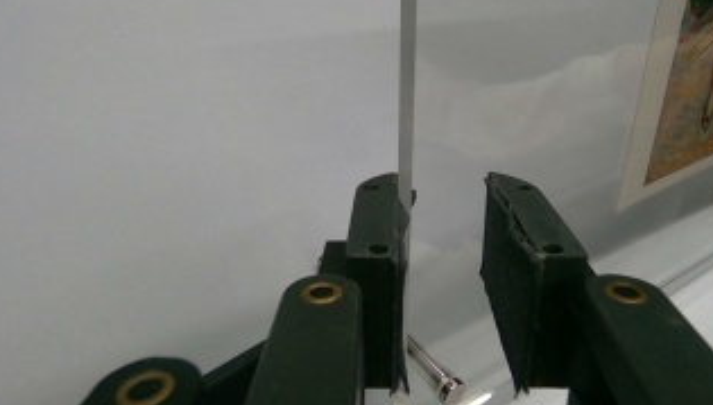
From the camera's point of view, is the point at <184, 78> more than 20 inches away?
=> No.
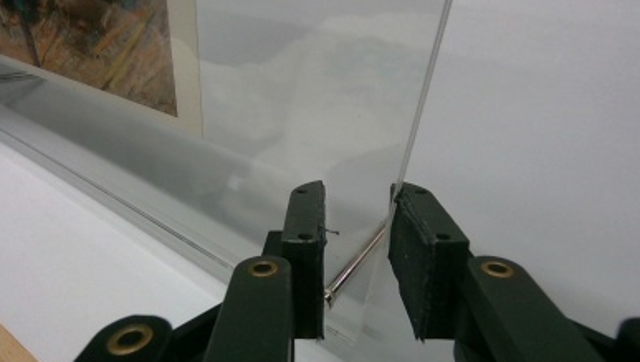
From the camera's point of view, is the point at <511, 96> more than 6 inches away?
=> Yes.
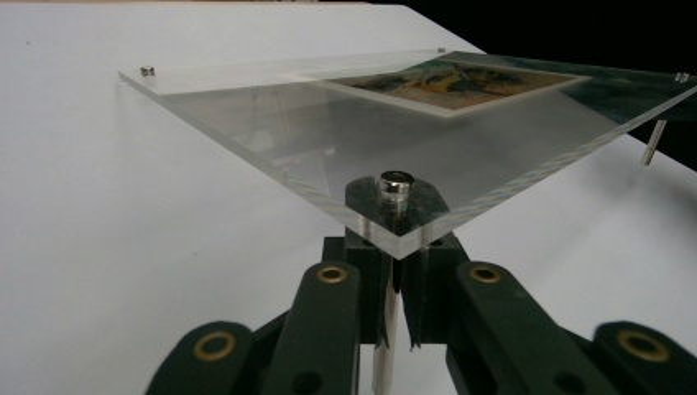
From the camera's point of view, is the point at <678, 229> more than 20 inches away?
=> No.
